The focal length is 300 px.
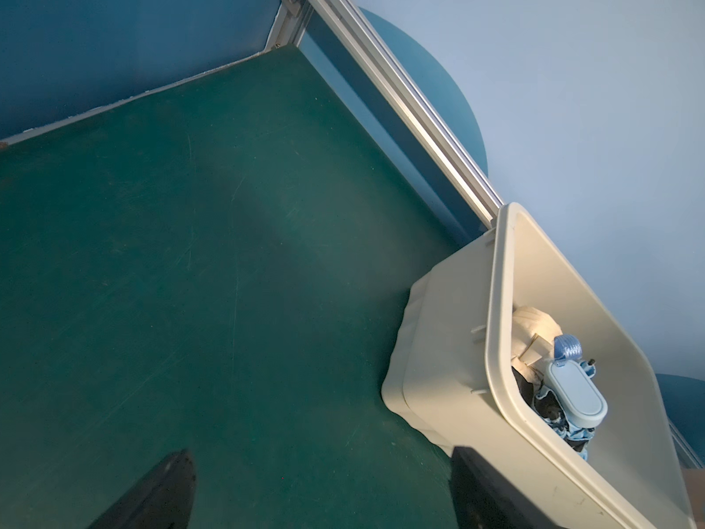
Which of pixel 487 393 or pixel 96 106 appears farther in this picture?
pixel 96 106

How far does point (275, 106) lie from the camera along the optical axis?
1.157ft

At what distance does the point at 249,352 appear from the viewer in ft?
0.760

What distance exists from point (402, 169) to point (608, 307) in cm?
36.4

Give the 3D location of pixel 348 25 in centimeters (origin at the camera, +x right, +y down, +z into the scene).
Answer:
(-0.8, -26.5, 37.3)

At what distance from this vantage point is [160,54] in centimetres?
29.4

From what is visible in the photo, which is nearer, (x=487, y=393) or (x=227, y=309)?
(x=487, y=393)

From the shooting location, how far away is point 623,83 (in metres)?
0.352

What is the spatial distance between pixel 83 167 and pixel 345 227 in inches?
9.55

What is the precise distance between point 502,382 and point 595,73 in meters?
0.345

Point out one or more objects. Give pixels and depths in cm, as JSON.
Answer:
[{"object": "storage box", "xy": [499, 320], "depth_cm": 21.1}, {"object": "green counter", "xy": [133, 274], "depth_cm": 20.0}]

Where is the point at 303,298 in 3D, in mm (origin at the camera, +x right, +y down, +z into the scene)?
(-49, 32, 282)

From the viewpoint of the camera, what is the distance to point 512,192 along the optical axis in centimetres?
45.1

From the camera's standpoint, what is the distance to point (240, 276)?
250 millimetres

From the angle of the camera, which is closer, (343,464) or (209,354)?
(209,354)

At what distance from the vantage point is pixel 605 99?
0.363 metres

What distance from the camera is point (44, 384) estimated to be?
15.1cm

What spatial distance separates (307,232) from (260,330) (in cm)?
11.4
